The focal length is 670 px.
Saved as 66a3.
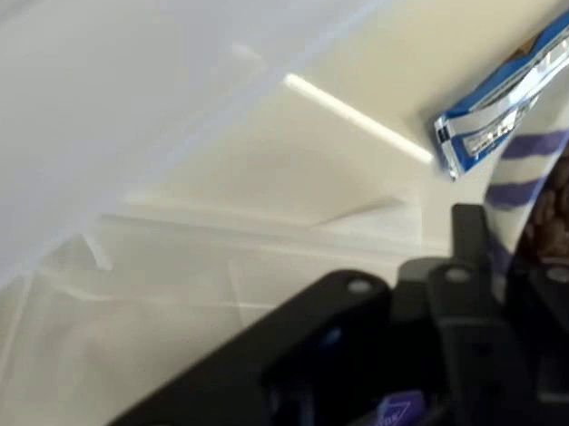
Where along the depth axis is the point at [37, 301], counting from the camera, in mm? 327 millimeters
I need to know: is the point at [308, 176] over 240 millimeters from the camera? yes
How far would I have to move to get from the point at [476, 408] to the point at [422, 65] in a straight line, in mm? 290 millimeters
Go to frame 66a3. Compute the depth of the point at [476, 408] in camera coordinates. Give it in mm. 84 millimeters
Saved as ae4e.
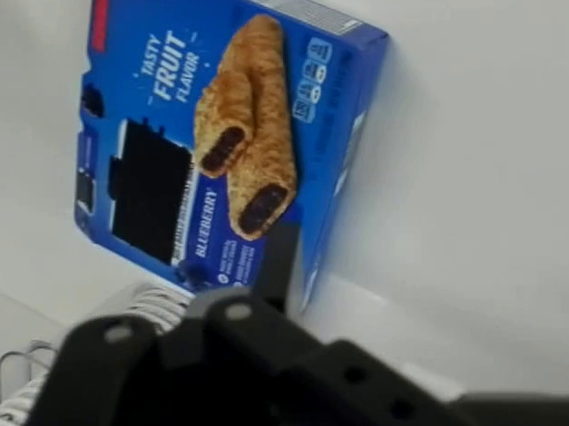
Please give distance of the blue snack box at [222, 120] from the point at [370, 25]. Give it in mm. 92 millimeters
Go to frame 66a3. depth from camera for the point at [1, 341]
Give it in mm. 330 millimeters
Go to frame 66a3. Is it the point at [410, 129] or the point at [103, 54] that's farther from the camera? the point at [410, 129]
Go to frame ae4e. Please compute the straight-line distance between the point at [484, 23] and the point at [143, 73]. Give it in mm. 183 millimeters
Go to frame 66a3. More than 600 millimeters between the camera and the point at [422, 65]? no
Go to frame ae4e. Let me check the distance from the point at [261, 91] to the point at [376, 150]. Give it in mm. 79 millimeters
